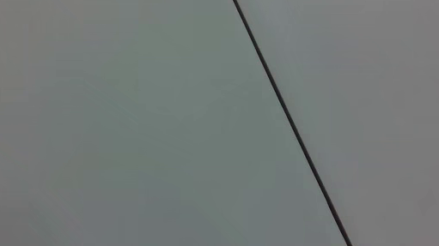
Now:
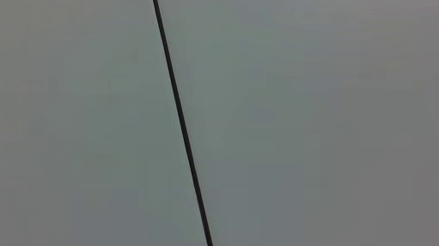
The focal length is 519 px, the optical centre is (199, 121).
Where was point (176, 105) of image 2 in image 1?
[267, 70]
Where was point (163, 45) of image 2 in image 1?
[247, 27]
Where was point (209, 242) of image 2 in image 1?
[315, 167]
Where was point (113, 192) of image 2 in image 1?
[235, 143]
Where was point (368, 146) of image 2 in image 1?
[429, 73]
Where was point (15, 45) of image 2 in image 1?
[139, 49]
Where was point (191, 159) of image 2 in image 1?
[288, 109]
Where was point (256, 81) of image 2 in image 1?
[327, 40]
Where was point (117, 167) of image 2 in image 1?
[233, 125]
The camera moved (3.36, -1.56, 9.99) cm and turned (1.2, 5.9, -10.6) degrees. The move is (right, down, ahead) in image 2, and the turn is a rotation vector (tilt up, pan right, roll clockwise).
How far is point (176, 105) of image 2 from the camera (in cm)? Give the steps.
Same point in image 1: (267, 70)
Lens distortion: small
With the camera's turn undone = (267, 70) rotated by (-1.2, -5.9, 10.6) degrees = (221, 90)
Parallax in x = 221 - 176 = 45 px
Pixels from centre = 221 - 199 = 22 px
Depth = (focal length * move right - pixels from centre * move ahead) / parallax = (519 * 3.36 - 22 * 9.99) / 45 = (1743.84 - 219.78) / 45 = 1524.06 / 45 = 33.9 cm
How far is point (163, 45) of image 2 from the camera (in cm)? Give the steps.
Same point in image 1: (247, 27)
Lens distortion: small
With the camera's turn undone = (247, 27) rotated by (-1.2, -5.9, 10.6) degrees = (209, 44)
Parallax in x = 209 - 163 = 46 px
Pixels from centre = 209 - 199 = 10 px
Depth = (focal length * move right - pixels from centre * move ahead) / parallax = (519 * 3.36 - 10 * 9.99) / 46 = (1743.84 - 99.9) / 46 = 1643.94 / 46 = 35.7 cm
